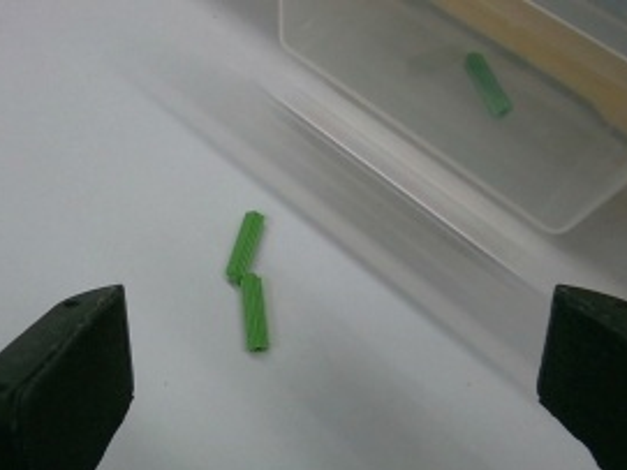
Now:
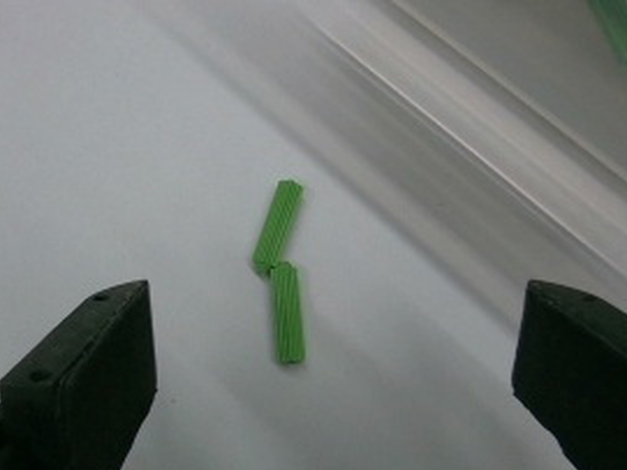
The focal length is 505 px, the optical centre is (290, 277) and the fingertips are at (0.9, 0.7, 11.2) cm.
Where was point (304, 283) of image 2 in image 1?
[267, 290]
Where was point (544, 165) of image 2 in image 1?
[451, 194]
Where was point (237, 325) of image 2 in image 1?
[212, 323]
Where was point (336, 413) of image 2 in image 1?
[296, 390]
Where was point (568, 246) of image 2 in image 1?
[472, 254]
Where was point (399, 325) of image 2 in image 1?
[347, 321]
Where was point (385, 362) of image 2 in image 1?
[336, 350]
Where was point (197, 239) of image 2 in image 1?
[180, 258]
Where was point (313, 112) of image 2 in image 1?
[272, 159]
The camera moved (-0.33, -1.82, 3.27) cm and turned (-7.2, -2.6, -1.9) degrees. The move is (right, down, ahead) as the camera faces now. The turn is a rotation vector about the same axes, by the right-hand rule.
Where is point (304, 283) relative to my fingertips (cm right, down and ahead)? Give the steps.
Same point in image 1: (267, 290)
Lens distortion: small
Without the rotation = (267, 290) rotated by (7.2, 2.6, 1.9) degrees = (291, 226)
Shift in y = 226 - 283 = -57 px
Pixels from centre = 226 - 277 = -51 px
Depth = (focal length * move down - pixels from centre * move ahead) / shift = (505 * (-1.82) - (-51) * 3.27) / (-57) = (-919.1 - (-166.77)) / (-57) = -752.33 / (-57) = 13.2 cm
Right of the camera = (x - centre x) * depth / focal length = (304 - 290) * 13.2 / 505 = 0.4 cm
Down from the camera = (y - centre y) * depth / focal length = (283 - 277) * 13.2 / 505 = 0.2 cm
From the fingertips = (right, down, depth) - fingertips = (0.4, 0.2, 13.2) - (0.9, 0.7, 11.2) = (-0.5, -0.5, 2.0) cm
If I closed now, would that point be between the fingertips? no
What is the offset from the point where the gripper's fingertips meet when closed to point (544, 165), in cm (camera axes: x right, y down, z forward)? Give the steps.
Same point in image 1: (451, 194)
Lens distortion: small
Without the rotation = (451, 194) rotated by (7.2, 2.6, 1.9) degrees = (486, 131)
Shift in x = 486 - 544 = -58 px
Pixels from centre = 486 - 290 = 196 px
Depth = (focal length * move right - pixels from centre * move ahead) / shift = (505 * (-0.33) - 196 * 3.27) / (-58) = (-166.65 - 640.92) / (-58) = -807.57 / (-58) = 13.9 cm
Right of the camera = (x - centre x) * depth / focal length = (544 - 290) * 13.9 / 505 = 7.0 cm
Down from the camera = (y - centre y) * depth / focal length = (165 - 277) * 13.9 / 505 = -3.1 cm
From the fingertips = (right, down, depth) - fingertips = (7.0, -3.1, 13.9) - (0.9, 0.7, 11.2) = (6.1, -3.8, 2.7) cm
If I closed now, would that point be between the fingertips? no
